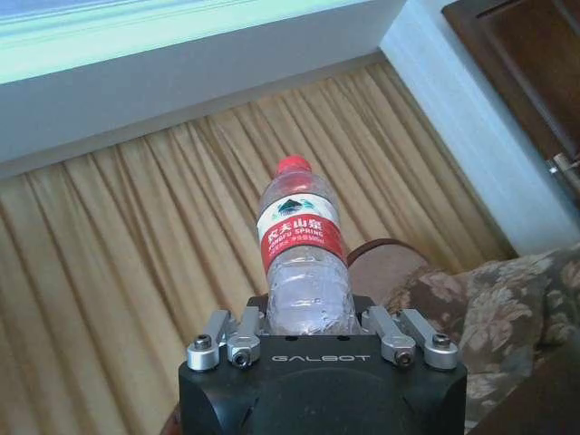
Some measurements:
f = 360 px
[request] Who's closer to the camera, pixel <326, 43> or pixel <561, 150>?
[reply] pixel <561, 150>
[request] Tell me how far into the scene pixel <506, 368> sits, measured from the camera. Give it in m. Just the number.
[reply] 1.13
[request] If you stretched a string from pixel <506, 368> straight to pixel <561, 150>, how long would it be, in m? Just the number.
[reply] 1.33
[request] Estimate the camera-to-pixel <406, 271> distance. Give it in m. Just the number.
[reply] 1.76
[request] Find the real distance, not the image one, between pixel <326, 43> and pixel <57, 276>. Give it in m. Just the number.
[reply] 2.07
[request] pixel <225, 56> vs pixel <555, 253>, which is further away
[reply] pixel <225, 56>
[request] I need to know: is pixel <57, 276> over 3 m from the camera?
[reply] nope
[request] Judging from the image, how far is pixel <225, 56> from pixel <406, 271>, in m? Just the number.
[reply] 1.44
